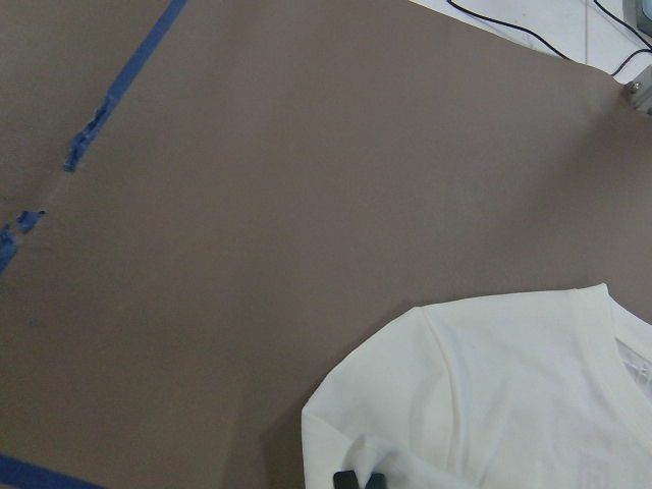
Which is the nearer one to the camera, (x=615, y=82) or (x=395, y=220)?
(x=395, y=220)

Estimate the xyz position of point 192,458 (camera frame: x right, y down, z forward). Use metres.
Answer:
(-0.062, 0.098, 0.218)

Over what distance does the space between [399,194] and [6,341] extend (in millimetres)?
231

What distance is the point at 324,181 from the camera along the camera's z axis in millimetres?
300

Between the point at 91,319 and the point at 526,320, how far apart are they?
245mm

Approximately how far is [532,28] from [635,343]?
1.458 ft

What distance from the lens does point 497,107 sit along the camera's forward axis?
36.4 cm

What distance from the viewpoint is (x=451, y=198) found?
31.7 cm

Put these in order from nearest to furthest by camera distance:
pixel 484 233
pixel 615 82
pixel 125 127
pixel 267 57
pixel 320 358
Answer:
pixel 320 358 < pixel 125 127 < pixel 484 233 < pixel 267 57 < pixel 615 82

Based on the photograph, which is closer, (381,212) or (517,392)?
(517,392)

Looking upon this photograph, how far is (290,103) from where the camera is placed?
32.1 cm

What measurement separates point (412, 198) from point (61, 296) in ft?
0.689

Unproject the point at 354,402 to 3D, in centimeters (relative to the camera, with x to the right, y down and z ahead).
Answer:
(1.4, 8.1, 24.5)

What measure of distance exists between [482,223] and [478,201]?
0.017 m

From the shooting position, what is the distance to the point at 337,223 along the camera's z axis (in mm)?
289

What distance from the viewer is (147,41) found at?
31.7 cm

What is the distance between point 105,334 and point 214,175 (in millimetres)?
108

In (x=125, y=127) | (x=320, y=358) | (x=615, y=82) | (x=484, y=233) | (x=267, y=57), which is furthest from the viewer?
(x=615, y=82)

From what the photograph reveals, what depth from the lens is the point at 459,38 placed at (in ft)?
1.278

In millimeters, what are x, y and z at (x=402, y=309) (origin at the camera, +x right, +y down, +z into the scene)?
(44, 36, 275)

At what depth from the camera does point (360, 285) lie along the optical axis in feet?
0.902

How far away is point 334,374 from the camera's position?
0.816 feet

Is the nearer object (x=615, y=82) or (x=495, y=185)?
(x=495, y=185)
